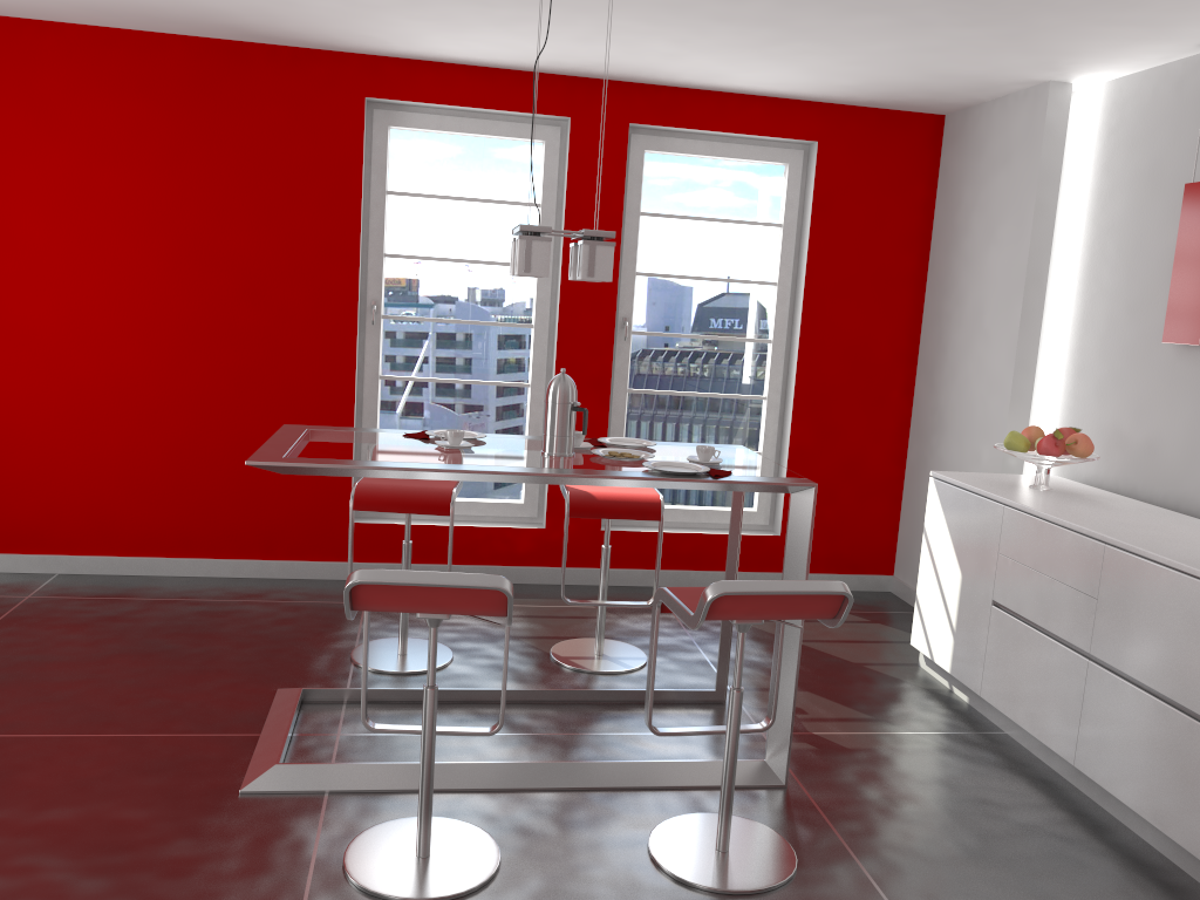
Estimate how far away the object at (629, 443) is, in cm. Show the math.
Edge pixels: (597, 440), (654, 445)
Actual size: about 20.8 cm
Size in pixels = sqrt((654 - 597)^2 + (445 - 440)^2) = 57 px
Focal length: about 1040 px
Depth = focal length * actual size / size in pixels = 1040 * 20.8 / 57 = 379.5 cm
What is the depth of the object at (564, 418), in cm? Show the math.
Edge pixels: (564, 369), (559, 458)
Actual size: about 29.5 cm
Size in pixels = sqrt((564 - 559)^2 + (458 - 369)^2) = 89 px
Depth = focal length * actual size / size in pixels = 1040 * 29.5 / 89 = 344.7 cm
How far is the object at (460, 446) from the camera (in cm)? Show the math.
Edge pixels: (435, 441), (477, 444)
Actual size: about 13.8 cm
Size in pixels = sqrt((477 - 435)^2 + (444 - 441)^2) = 42 px
Depth = focal length * actual size / size in pixels = 1040 * 13.8 / 42 = 341.7 cm
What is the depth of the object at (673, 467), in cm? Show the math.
Edge pixels: (644, 465), (709, 470)
Actual size: about 20.7 cm
Size in pixels = sqrt((709 - 644)^2 + (470 - 465)^2) = 65 px
Depth = focal length * actual size / size in pixels = 1040 * 20.7 / 65 = 331.2 cm
